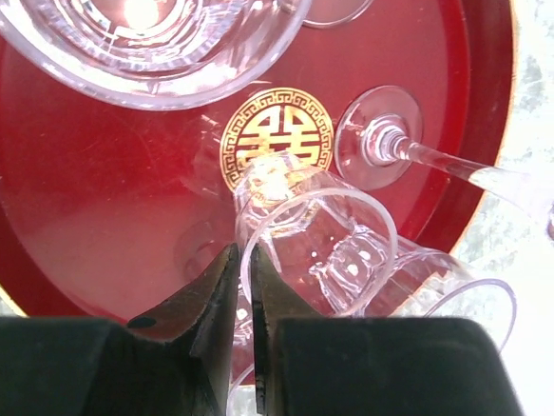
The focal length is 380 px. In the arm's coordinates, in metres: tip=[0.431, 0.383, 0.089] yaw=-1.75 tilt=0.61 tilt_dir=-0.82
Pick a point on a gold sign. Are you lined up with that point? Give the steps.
Gold sign: at (276, 137)
Going straight down, the gripper lands at: (202, 196)
Error right in the picture ≈ 0.043 m
Error up in the picture ≈ 0.029 m
Picture right, in the arm's axes = (cos(yaw), sin(yaw)) = (cos(-1.75), sin(-1.75)) = (-0.178, -0.984)
Picture up, in the arm's axes = (-sin(yaw), cos(yaw)) = (0.984, -0.178)
Move = error right × picture right + error up × picture up = 0.043 × (-0.178, -0.984) + 0.029 × (0.984, -0.178) = (0.021, -0.047) m
Target = tip + move = (0.431, 0.383) + (0.021, -0.047) = (0.452, 0.336) m
Distance to move = √(0.021² + (-0.047)²) = 0.051 m
Lined up (within 0.02 m)? 0.051 ≥ 0.02, so no
